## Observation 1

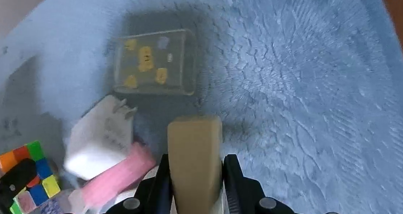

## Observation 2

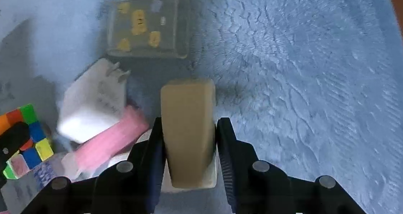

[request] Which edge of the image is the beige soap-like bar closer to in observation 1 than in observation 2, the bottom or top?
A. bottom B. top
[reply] A. bottom
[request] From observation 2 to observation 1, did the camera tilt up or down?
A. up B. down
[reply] A. up
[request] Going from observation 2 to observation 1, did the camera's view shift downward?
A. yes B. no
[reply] B. no
